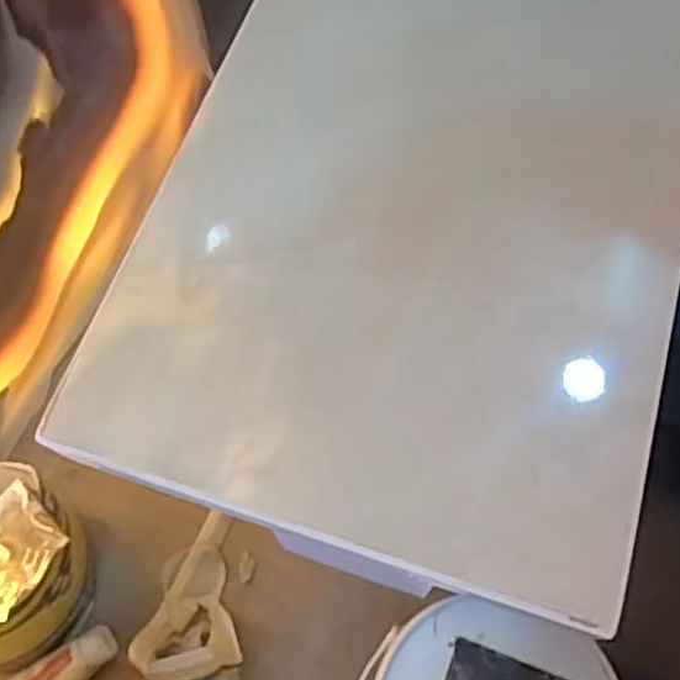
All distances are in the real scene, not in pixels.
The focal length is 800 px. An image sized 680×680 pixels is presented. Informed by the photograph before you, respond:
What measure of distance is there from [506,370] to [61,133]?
563 mm

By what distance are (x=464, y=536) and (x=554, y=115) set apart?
0.175 m

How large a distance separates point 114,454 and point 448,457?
4.43 inches

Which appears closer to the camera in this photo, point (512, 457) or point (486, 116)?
point (512, 457)

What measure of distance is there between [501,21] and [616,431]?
0.617ft

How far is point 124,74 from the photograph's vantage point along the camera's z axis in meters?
0.758

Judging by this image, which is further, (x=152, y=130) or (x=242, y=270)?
(x=152, y=130)

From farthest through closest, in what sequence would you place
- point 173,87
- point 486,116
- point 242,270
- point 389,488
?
point 173,87 → point 486,116 → point 242,270 → point 389,488

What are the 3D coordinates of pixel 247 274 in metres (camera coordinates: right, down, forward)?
(-0.034, -0.025, 0.296)

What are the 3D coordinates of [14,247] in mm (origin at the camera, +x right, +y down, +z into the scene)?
(-293, -84, 721)

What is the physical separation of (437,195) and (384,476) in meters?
0.114

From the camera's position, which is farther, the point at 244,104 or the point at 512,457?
the point at 244,104

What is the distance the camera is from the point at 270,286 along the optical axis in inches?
11.61

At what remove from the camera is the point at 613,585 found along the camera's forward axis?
10.00 inches

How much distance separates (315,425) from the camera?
277 mm

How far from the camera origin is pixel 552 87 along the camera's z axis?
0.328 metres

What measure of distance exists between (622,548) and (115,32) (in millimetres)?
647

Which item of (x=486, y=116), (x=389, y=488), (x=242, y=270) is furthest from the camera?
(x=486, y=116)

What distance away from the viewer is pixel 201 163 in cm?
31.2

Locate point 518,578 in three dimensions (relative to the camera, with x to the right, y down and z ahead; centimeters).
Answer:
(5.7, 7.5, 25.7)

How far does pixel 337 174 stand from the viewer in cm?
31.7

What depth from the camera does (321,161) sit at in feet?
1.047

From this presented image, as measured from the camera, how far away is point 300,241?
304mm
